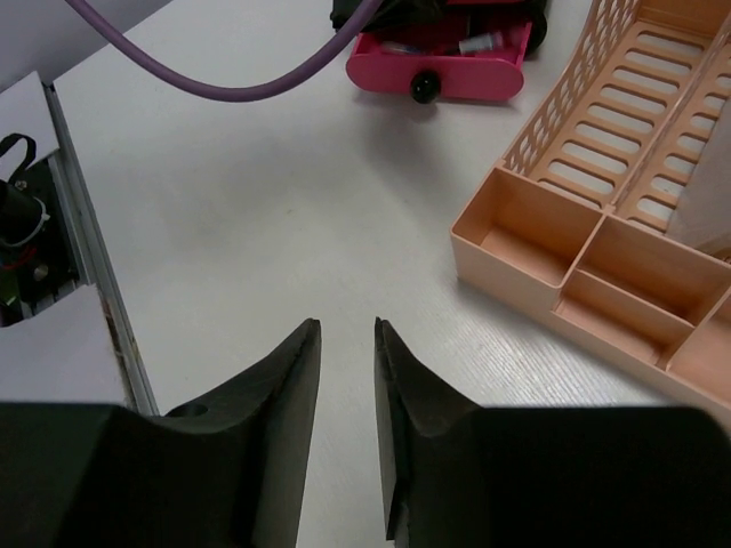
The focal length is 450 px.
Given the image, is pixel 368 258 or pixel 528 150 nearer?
pixel 528 150

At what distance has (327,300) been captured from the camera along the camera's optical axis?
1.365ft

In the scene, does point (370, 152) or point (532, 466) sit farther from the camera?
point (370, 152)

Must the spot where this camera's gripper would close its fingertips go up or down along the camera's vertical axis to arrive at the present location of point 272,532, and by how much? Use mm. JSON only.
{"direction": "down", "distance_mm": 30}

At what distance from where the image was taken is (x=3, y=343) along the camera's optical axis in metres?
0.496

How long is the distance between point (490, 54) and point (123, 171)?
450 mm

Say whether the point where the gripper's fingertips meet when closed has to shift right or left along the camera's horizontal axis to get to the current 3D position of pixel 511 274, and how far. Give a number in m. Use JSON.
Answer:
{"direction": "right", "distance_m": 0.107}

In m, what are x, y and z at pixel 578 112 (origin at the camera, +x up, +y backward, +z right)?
(0.157, -0.414, 0.199)

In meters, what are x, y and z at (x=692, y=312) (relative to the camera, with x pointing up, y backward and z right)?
(-0.021, -0.301, 0.222)

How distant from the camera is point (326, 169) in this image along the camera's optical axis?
1.551ft

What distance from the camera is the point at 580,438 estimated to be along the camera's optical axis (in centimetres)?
3.2

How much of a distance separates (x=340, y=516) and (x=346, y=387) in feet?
0.325

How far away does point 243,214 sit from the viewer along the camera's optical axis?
0.479m

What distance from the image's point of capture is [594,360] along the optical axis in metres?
0.339

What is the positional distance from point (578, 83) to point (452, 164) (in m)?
0.126

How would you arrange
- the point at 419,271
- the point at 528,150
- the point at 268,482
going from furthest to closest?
the point at 419,271
the point at 528,150
the point at 268,482

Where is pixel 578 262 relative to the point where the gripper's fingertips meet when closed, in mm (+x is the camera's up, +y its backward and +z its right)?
(29, -135, 142)

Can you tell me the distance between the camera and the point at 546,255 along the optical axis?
1.225 ft

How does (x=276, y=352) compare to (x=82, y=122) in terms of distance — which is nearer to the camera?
(x=276, y=352)

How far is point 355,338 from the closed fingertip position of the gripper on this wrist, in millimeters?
248

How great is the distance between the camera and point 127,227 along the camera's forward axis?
51.7cm

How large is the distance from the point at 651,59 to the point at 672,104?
0.183 ft

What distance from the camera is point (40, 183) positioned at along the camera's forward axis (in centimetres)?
57.4

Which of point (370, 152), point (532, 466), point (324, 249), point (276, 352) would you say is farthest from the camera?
point (370, 152)

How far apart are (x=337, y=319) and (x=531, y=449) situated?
37.8 centimetres

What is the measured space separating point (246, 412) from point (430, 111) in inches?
17.63

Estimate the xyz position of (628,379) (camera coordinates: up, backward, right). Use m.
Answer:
(-0.073, -0.329, 0.195)
